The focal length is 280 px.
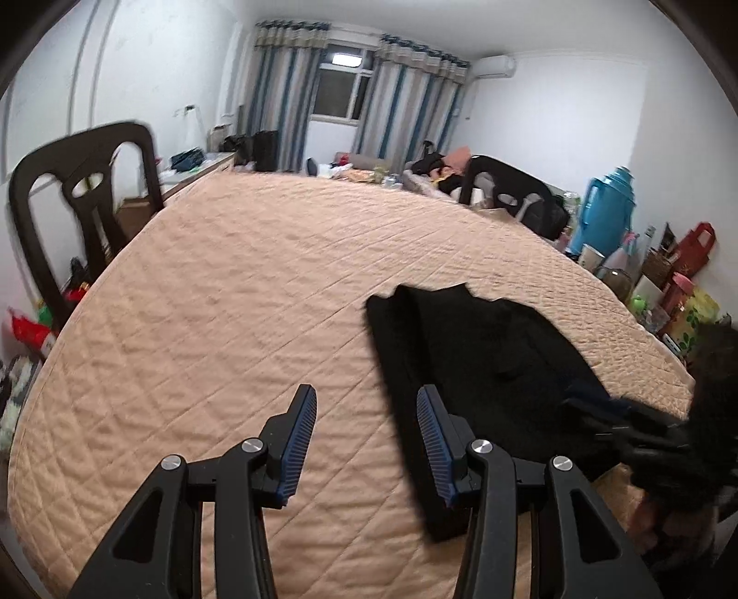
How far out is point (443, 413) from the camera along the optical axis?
0.095 meters

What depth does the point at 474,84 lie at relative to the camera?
3007 mm

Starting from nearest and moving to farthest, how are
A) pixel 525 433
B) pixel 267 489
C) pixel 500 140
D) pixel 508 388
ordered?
pixel 267 489
pixel 525 433
pixel 508 388
pixel 500 140

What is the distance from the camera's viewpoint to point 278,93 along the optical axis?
3018mm

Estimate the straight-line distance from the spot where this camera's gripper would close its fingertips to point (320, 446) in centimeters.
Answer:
5.1

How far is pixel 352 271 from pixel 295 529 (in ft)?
0.840

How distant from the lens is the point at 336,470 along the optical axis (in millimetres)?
140

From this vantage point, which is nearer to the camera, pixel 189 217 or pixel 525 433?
pixel 525 433

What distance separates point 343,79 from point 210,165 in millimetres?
2741

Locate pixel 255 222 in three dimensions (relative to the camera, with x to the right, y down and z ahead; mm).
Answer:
(-153, -133, 364)

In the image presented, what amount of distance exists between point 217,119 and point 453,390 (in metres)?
3.764

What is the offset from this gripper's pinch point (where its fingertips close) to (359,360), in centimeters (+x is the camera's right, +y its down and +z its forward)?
(-0.4, -0.2, 7.9)

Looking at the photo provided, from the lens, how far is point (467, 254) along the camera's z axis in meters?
0.434

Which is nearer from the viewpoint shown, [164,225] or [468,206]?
[164,225]

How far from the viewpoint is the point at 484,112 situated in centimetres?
293.1

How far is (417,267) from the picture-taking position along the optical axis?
0.351m

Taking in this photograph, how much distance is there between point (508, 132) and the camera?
8.435 feet

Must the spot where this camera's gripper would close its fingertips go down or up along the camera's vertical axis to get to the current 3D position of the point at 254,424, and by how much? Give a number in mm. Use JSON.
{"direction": "down", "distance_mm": 29}

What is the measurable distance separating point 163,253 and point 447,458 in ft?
1.112

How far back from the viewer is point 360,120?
353.4 cm

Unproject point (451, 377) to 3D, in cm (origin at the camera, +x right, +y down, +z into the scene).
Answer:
(6.1, 4.2, 18.9)

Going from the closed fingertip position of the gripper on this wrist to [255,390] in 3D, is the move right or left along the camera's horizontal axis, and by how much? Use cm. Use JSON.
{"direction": "left", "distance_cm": 6.9}

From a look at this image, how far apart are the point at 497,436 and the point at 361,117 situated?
4.556m

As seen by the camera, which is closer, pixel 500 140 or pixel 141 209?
pixel 141 209

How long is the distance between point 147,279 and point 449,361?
0.952 ft

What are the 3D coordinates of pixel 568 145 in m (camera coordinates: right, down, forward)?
(1.950, -1.642, 1.814)

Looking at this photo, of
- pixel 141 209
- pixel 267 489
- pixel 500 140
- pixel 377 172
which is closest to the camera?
pixel 267 489
